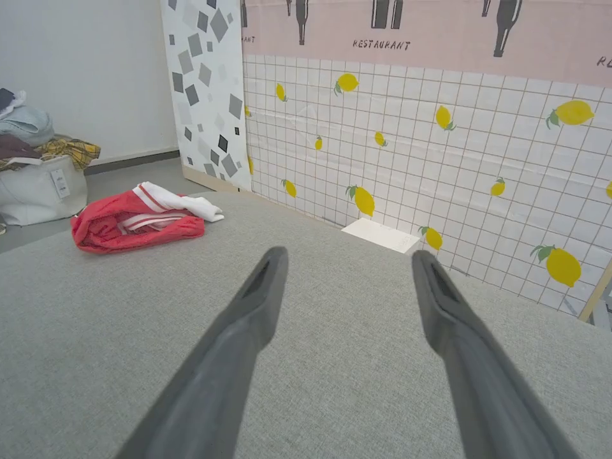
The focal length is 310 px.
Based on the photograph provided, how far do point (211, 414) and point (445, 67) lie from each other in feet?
2.997

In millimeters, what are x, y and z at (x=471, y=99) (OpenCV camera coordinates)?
(417, -328, 750)

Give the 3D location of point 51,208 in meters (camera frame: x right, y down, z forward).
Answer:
(-1.037, -0.085, 1.362)

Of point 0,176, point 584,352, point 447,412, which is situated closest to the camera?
point 447,412

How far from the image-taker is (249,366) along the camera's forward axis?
0.268ft

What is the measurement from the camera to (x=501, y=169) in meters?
0.757

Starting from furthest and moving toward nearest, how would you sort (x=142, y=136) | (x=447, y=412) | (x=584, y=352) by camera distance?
(x=142, y=136) → (x=584, y=352) → (x=447, y=412)

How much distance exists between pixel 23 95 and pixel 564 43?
1832 millimetres

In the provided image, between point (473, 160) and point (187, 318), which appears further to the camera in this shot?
point (473, 160)

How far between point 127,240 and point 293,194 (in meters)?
0.877

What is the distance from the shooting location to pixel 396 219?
1012mm

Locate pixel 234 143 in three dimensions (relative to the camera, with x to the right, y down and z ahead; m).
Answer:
(-0.306, -0.375, 1.411)

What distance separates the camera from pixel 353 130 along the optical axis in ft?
3.284

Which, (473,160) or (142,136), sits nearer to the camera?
(473,160)

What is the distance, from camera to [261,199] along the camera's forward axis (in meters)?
1.368

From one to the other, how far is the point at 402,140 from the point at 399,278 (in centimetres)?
61.8

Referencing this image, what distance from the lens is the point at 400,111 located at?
87.9cm

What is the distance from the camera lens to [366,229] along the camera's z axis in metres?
1.022

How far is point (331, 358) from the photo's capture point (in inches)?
11.32

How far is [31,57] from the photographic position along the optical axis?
1502 millimetres

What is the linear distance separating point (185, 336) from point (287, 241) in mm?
209

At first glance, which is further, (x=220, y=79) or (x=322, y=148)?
(x=220, y=79)

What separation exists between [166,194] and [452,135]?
71.5 centimetres
